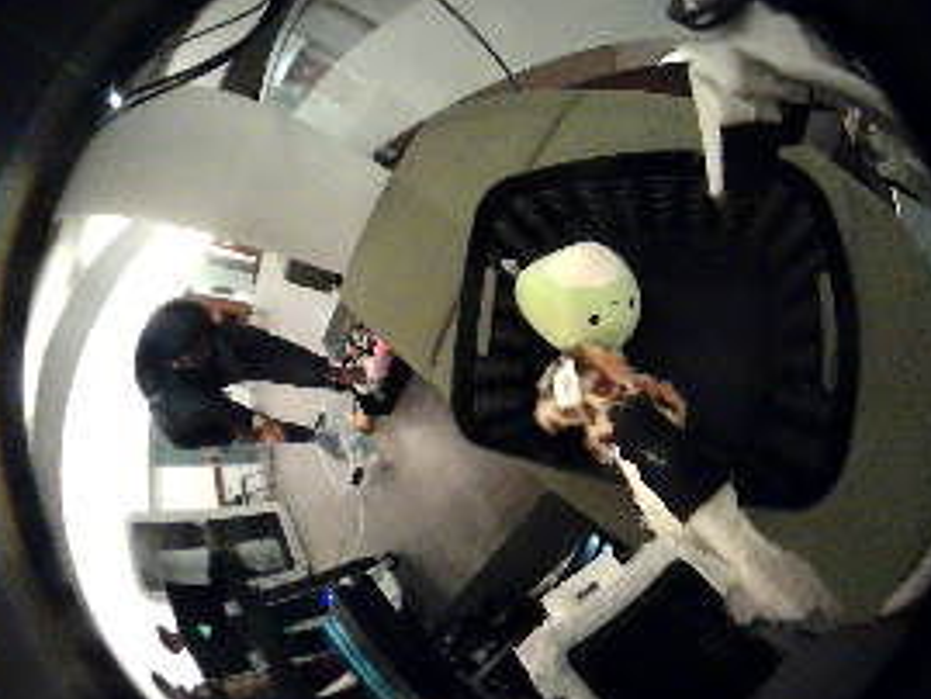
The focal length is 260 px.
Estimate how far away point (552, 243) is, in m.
0.353
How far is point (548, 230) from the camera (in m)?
0.332
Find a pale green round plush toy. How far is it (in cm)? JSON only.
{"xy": [576, 292], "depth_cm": 22.9}
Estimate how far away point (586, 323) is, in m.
0.233
